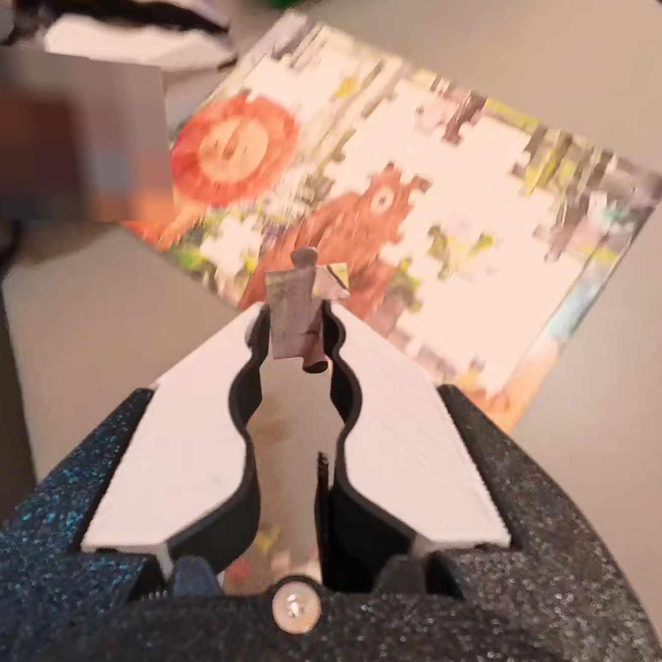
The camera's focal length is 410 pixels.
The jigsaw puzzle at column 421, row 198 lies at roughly 10.7 inches from the camera.
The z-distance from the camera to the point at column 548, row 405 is 8.9 inches.
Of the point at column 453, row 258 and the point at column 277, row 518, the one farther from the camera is the point at column 453, row 258.
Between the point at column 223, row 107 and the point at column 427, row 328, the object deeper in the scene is the point at column 223, row 107.
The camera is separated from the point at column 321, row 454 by 8.7 inches.
